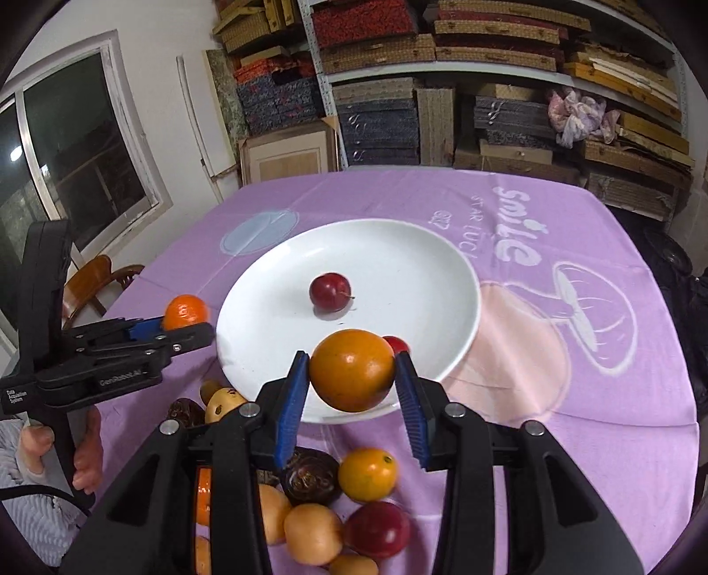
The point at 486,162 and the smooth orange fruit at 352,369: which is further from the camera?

point at 486,162

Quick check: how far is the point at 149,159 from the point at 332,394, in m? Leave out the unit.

1.530

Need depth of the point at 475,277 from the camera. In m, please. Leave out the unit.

0.232

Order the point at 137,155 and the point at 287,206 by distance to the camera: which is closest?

point at 287,206

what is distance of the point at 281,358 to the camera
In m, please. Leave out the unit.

0.245

